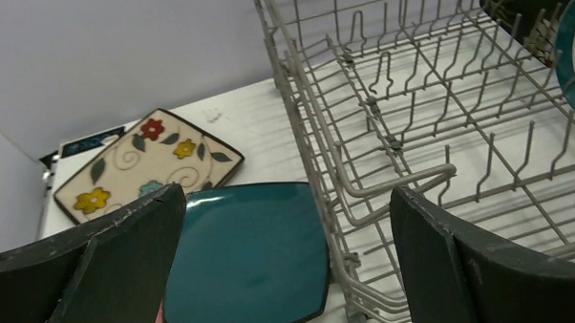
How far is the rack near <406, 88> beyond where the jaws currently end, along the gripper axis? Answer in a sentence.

The along-axis distance from the fingertips to the rack near <406, 88> works out to 340 millimeters.

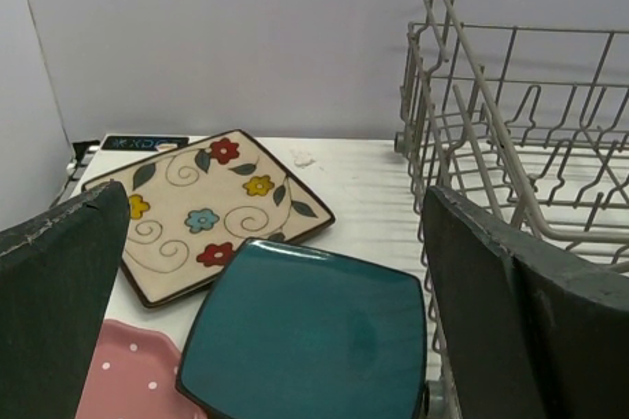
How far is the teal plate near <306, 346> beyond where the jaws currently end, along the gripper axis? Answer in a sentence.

The along-axis distance from the fingertips to the teal plate near <306, 346> works out to 61 millimeters.

